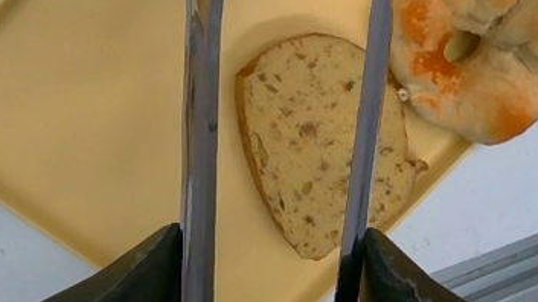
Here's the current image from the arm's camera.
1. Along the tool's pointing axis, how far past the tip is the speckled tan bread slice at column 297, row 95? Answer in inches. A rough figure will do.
Looks like 5 inches.
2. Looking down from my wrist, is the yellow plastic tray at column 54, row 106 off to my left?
yep
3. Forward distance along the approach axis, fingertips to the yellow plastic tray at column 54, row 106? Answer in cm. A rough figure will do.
Approximately 11 centimetres.
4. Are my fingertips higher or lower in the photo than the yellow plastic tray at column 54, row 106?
The fingertips are lower in the photo.
